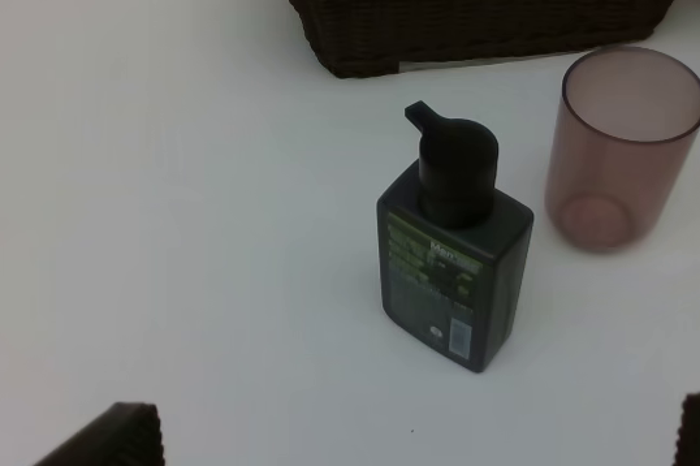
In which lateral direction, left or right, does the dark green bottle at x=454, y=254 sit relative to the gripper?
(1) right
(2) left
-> 1
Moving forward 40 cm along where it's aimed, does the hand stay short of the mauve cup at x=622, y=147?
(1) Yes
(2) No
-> 2
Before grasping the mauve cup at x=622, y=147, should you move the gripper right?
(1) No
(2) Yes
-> 2
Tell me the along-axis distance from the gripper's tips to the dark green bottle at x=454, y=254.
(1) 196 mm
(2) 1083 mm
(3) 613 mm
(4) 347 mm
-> 1
